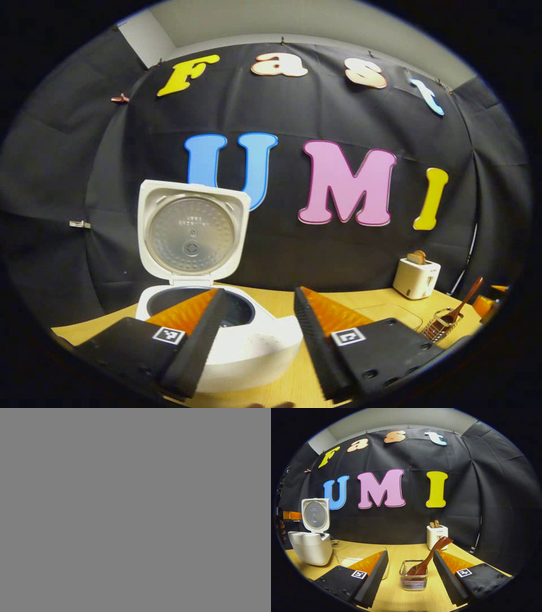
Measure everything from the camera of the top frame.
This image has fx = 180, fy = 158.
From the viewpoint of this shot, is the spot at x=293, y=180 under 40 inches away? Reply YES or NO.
YES
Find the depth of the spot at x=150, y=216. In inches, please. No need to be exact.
11
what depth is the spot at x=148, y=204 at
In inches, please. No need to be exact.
11
